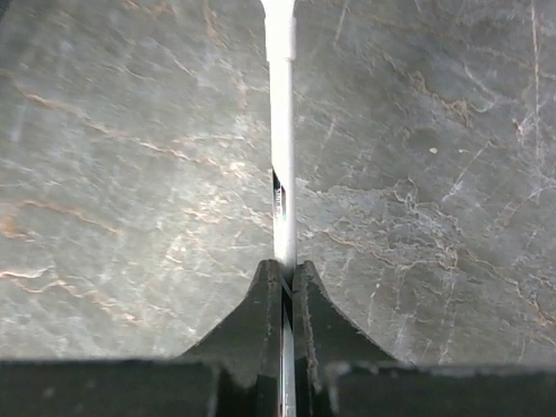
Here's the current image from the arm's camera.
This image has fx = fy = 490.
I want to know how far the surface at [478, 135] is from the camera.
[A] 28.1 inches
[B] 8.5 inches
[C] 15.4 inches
B
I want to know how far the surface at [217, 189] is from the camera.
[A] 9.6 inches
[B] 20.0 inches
A
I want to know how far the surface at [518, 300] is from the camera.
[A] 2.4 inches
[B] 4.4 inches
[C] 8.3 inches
C
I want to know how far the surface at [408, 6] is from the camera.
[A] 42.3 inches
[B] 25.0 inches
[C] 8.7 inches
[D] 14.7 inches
C
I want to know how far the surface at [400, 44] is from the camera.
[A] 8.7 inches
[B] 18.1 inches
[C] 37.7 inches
A
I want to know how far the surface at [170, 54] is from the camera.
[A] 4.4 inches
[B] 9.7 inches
B
